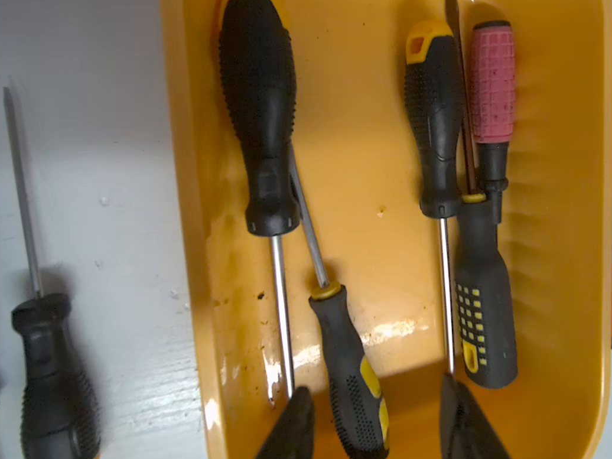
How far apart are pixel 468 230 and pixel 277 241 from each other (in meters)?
0.09

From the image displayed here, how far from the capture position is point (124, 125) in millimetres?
176

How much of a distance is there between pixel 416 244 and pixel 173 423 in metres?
0.14

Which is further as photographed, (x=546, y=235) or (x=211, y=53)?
(x=546, y=235)

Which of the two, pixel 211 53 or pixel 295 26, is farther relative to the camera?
pixel 295 26

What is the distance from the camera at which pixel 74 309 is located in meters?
0.19

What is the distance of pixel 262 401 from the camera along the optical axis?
7.95 inches

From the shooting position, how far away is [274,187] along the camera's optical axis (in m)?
0.16

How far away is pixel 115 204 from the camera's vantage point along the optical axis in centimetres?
18.3

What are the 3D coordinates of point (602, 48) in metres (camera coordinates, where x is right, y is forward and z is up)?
(0.115, 0.130, 0.065)

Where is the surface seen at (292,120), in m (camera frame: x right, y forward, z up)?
(-0.005, 0.160, 0.041)

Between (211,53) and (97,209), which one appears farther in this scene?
(97,209)

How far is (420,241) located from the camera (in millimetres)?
203

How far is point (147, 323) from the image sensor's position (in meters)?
0.20

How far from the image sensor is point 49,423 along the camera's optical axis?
177 mm

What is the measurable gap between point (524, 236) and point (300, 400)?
0.15 meters

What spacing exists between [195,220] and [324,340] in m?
0.09

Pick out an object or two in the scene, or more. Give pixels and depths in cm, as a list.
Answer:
- mustard-yellow storage box (582, 136): 14.6 cm
